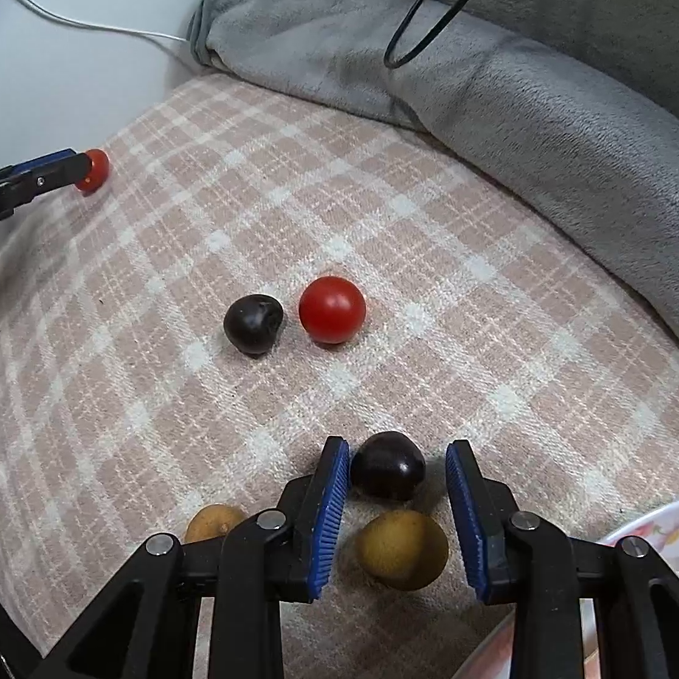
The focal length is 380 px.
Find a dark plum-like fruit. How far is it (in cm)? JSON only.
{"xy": [389, 473], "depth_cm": 11.4}
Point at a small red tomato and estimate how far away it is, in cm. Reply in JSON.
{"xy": [333, 309], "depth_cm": 13.2}
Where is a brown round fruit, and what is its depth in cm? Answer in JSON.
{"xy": [403, 550], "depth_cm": 9.9}
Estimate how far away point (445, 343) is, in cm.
14.8
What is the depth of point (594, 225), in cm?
14.8
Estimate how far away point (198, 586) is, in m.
0.061
